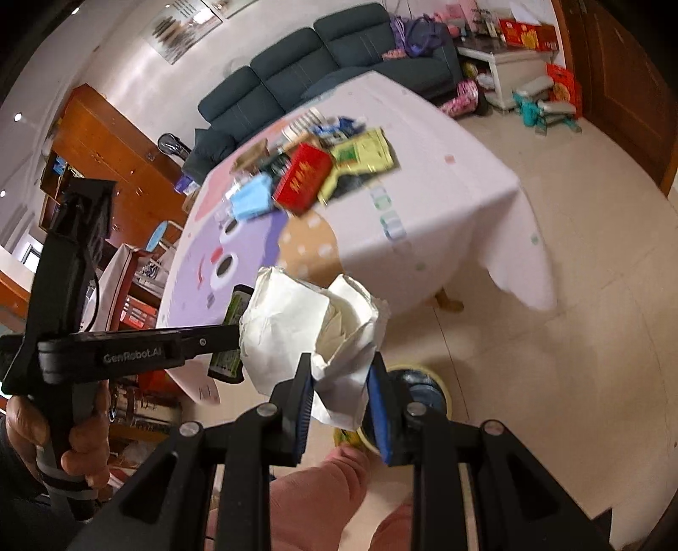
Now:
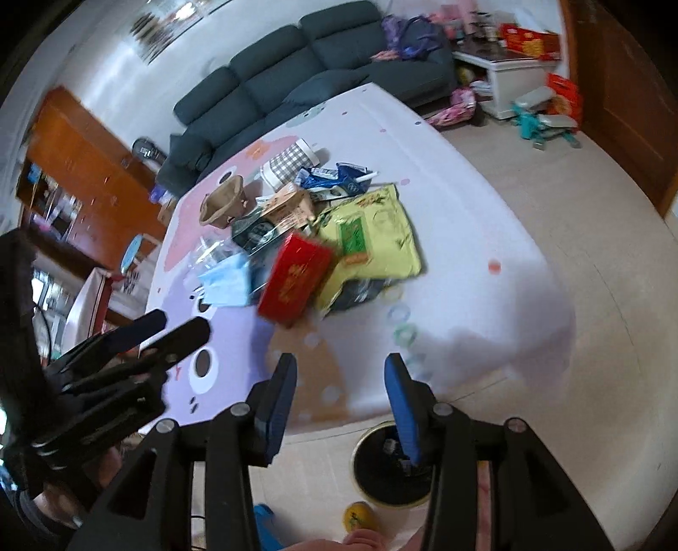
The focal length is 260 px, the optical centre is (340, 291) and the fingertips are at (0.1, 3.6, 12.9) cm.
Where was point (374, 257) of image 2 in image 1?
[361, 161]
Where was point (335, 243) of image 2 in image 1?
[333, 155]
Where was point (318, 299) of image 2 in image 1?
[320, 193]
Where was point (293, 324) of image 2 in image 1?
[301, 214]
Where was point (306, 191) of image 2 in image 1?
[316, 135]
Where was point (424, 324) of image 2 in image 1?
[396, 195]
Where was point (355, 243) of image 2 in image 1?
[348, 156]
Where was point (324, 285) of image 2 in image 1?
[325, 183]
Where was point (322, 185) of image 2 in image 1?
[328, 131]
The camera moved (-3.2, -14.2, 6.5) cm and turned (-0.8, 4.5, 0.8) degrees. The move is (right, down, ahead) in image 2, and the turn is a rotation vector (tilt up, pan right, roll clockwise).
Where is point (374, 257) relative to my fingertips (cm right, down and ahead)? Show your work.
Match in image 1: (361, 161)
Lens distortion: too large to triangulate
Depth by eye ≈ 24.1 cm
Right of the camera = (x - centre x) * depth / focal length = (374 - 340) * 24.1 / 260 = 3.2 cm
Down from the camera = (y - centre y) * depth / focal length = (257 - 291) * 24.1 / 260 = -3.2 cm
Offset = (right, down, depth) - fingertips = (3.2, -3.2, 24.1) - (0.1, 3.6, 12.9) = (3.1, -6.8, 11.2) cm
Between the fingers? no
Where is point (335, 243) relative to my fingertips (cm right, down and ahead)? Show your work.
Match in image 1: (333, 155)
Lens distortion: too large to triangulate
Depth by eye ≈ 26.2 cm
Right of the camera ≈ -0.5 cm
Down from the camera ≈ -5.0 cm
Offset = (right, down, depth) - fingertips = (-0.5, -5.0, 26.2) - (0.1, 3.6, 12.9) = (-0.6, -8.6, 13.3) cm
Between the fingers? no
